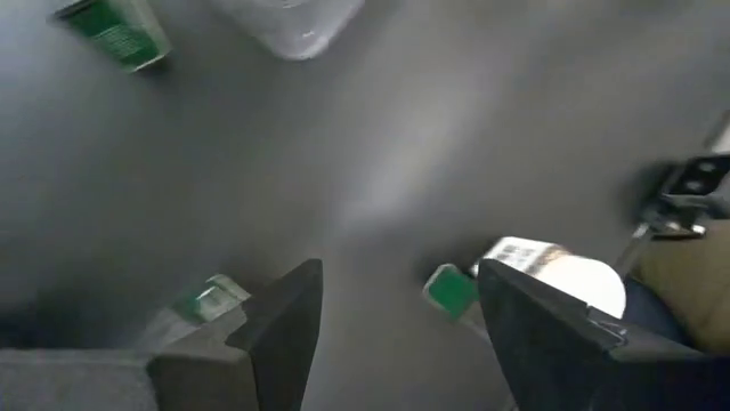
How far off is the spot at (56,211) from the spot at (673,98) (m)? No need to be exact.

Going straight from the spot at (673,98) to the spot at (56,211) covers 0.51 metres.

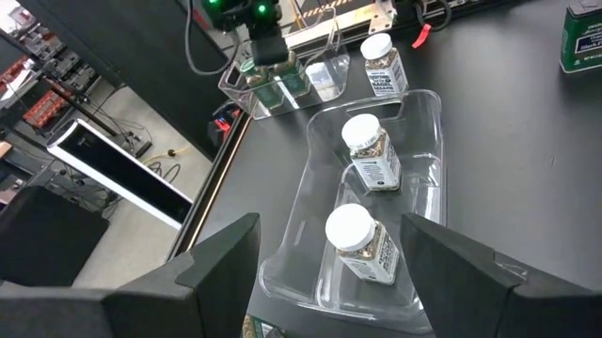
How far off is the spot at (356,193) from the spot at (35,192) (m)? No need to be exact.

Going straight from the spot at (35,192) to the spot at (356,193) covers 2.47 metres.

